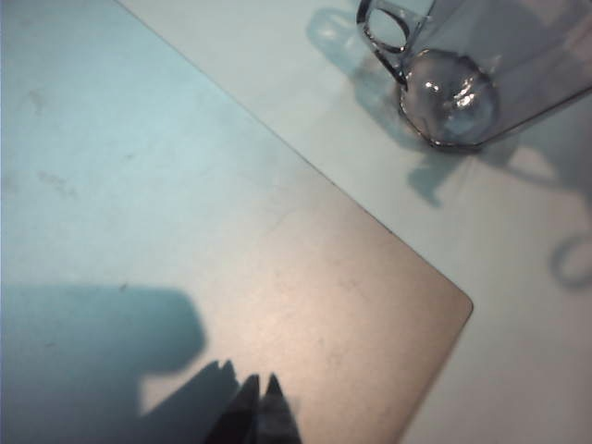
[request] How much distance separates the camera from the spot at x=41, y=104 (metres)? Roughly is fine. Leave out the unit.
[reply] 0.16
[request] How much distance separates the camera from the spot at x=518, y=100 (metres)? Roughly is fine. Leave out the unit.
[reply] 0.17
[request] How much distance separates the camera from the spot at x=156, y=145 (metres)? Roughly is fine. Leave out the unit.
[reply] 0.16
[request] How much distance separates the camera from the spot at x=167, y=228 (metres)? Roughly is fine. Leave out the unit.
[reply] 0.16
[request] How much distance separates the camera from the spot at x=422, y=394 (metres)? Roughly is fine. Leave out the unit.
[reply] 0.16
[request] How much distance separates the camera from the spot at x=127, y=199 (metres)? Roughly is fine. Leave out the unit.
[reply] 0.15
